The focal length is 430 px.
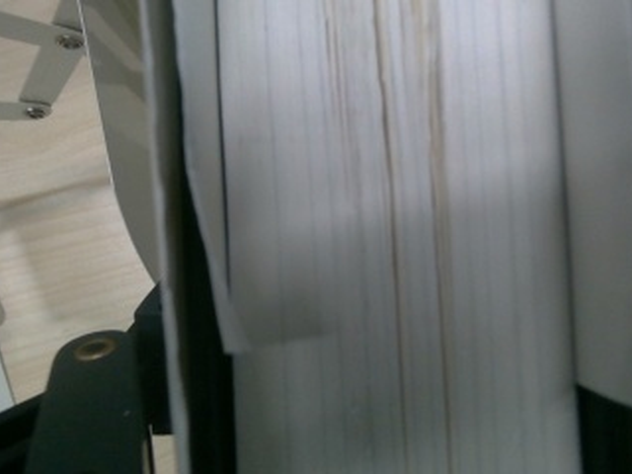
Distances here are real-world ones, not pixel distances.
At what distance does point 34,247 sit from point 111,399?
0.218m

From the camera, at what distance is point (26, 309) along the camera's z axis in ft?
0.776

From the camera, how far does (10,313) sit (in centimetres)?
23.6

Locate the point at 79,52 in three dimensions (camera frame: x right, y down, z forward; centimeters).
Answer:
(-8.3, -6.5, 15.1)

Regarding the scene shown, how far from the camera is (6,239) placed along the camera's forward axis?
9.40 inches

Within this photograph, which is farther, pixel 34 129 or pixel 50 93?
pixel 34 129

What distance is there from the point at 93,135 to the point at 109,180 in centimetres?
2.8

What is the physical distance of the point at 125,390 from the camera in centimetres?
6.5

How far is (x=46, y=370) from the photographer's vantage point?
0.768ft

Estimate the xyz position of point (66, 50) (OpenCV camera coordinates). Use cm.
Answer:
(-8.7, -6.5, 14.9)

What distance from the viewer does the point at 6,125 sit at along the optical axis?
0.244m

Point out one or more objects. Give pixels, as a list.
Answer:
- book (394,198)

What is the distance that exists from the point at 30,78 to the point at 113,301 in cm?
12.4

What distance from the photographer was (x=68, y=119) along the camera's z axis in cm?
24.6

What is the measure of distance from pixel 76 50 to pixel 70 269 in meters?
0.134

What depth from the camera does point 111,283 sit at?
0.788 feet
